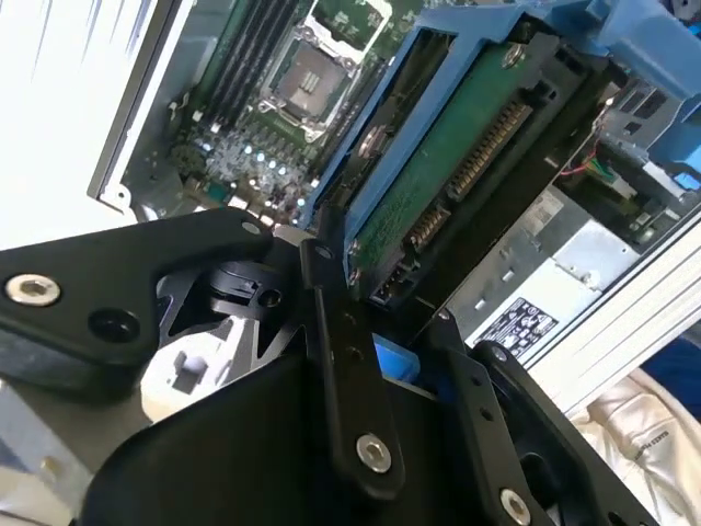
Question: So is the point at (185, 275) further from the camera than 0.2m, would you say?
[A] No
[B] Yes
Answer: A

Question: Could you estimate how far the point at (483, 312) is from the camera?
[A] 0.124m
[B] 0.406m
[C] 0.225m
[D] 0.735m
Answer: B

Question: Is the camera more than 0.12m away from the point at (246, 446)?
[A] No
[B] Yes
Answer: A

